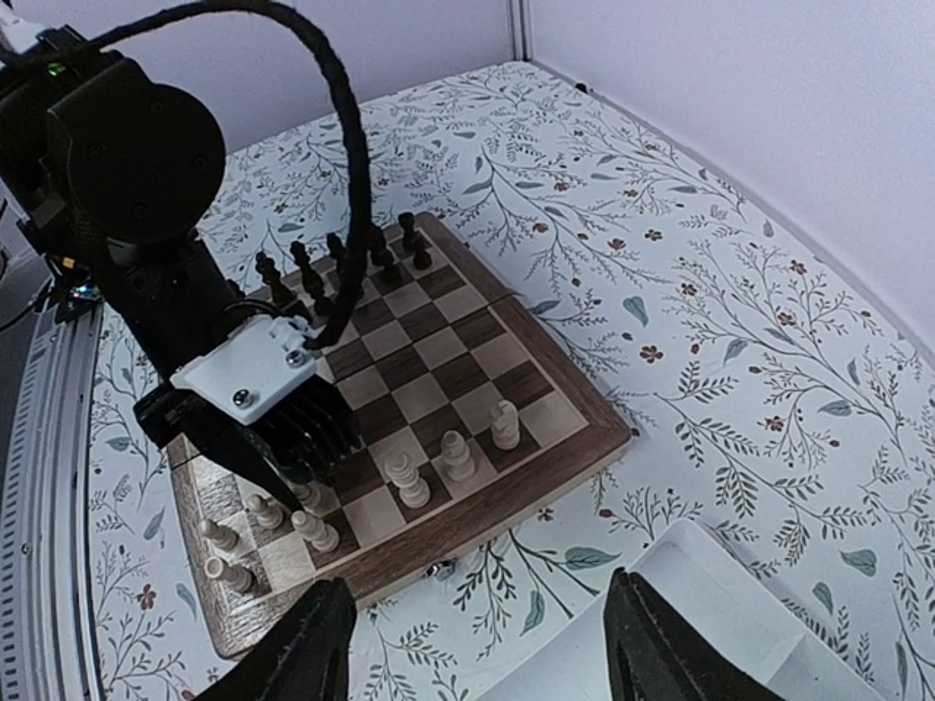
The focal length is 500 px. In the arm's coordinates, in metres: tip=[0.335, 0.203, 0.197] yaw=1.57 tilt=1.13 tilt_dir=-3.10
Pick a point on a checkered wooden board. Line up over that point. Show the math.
Checkered wooden board: at (436, 346)
Spot straight below the gripper: (508, 656)
Offset right in the image: about -0.040 m
Offset up in the image: about 0.204 m
Image right, in the arm's axes = (cos(yaw), sin(yaw)) = (cos(1.57), sin(1.57)) = (0.001, 1.000)
Image up, in the arm's axes = (-sin(yaw), cos(yaw)) = (-1.000, 0.001)
Move = offset right * image right + offset up * image up = -0.040 * (0.001, 1.000) + 0.204 * (-1.000, 0.001) = (-0.204, -0.040) m
Goal = tip + move = (0.335, 0.203) + (-0.204, -0.040) = (0.131, 0.163) m
Length of the move = sqrt((-0.204)^2 + (-0.040)^2) = 0.208 m
Lined up to begin with (within 0.02 m)? 0.208 >= 0.02, so no
